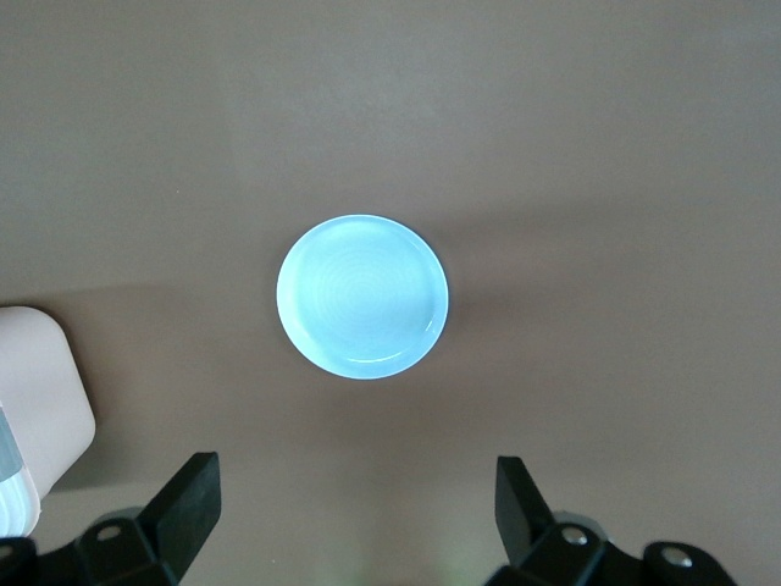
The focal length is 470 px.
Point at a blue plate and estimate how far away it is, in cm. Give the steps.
Pixel: (361, 286)
Edge pixels: (277, 297), (448, 297)
Apparent span = 448 - 277 = 171 px
True span ≈ 18.6 cm
Depth = focal length * true span / apparent span = 470 * 18.6 / 171 = 51.1 cm
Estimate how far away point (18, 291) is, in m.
0.54
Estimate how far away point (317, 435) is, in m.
0.58
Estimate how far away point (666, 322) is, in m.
0.52
